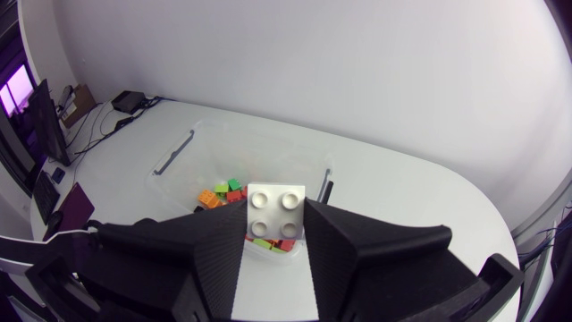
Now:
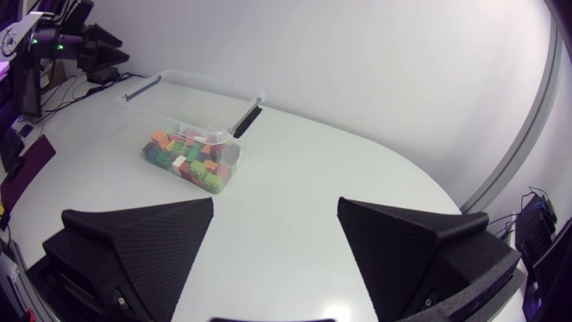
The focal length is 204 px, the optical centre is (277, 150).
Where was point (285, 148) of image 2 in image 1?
[350, 192]
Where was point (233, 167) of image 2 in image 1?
hidden
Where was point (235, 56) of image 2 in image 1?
[277, 77]
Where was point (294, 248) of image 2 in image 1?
hidden
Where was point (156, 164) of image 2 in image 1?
hidden
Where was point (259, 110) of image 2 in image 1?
[331, 184]
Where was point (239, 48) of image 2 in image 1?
[280, 67]
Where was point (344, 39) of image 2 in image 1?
[410, 53]
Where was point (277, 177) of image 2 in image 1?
hidden
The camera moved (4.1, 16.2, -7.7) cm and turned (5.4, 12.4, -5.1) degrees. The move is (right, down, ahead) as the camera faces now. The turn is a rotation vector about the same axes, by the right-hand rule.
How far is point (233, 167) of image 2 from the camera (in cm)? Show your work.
In image 1: hidden, so can't triangulate
Estimated depth ≈ 43.1 cm
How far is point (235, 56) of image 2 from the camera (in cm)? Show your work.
In image 1: (277, 77)
Lens distortion: too large to triangulate
Estimated depth ≈ 64.0 cm
